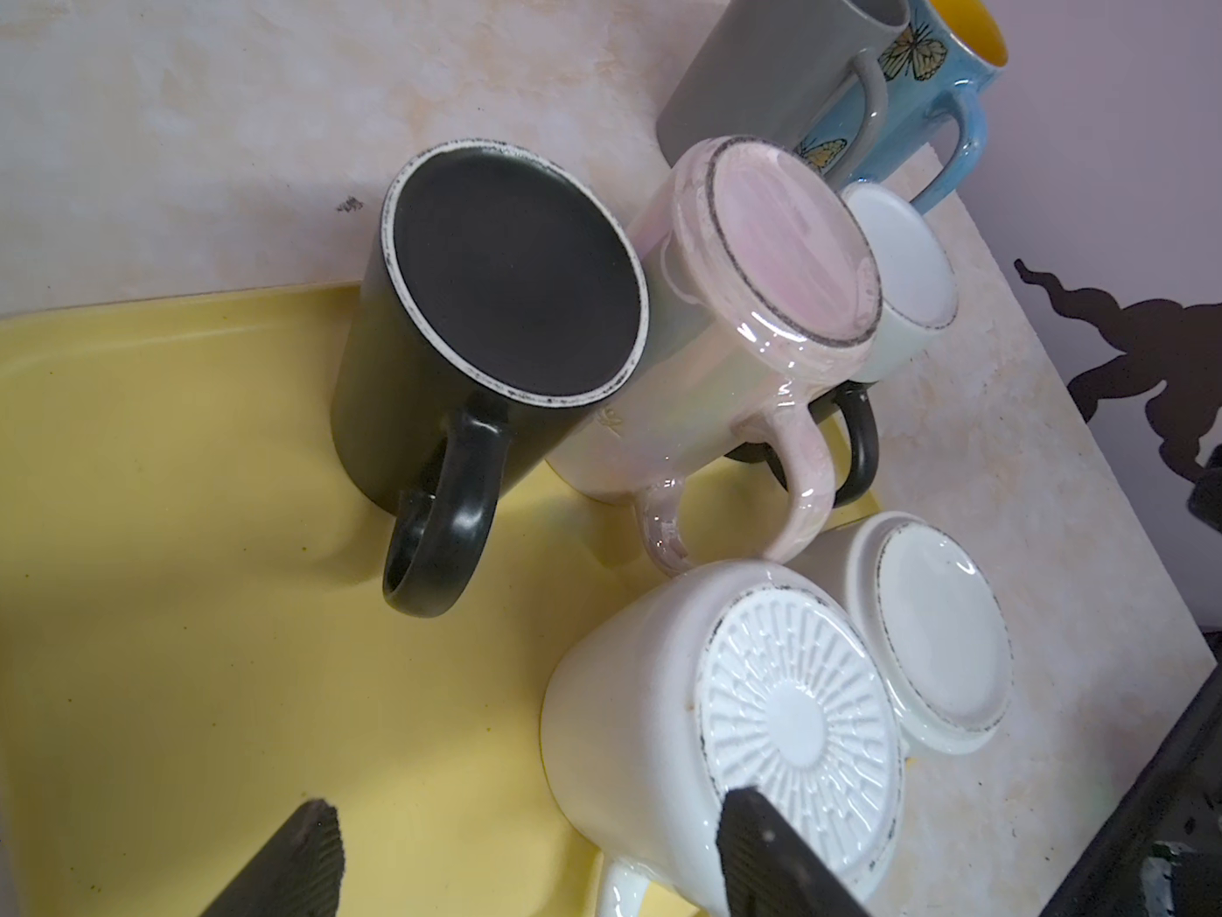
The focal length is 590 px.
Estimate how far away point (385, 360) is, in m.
0.160
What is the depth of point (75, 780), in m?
0.162
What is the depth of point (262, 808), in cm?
17.8
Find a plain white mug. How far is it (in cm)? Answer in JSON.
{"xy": [719, 690], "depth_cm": 15.5}
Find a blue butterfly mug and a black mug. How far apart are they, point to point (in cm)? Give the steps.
Blue butterfly mug: at (946, 56), depth ≈ 32.3 cm
Black mug: at (497, 333), depth ≈ 15.1 cm
Offset in the image plane ≈ 30.5 cm
Depth offset = 32.3 - 15.1 = 17.2 cm
Straight-line distance = √(offset in the image plane² + depth offset²) = √(30.5² + 17.2²) = 35.0 cm
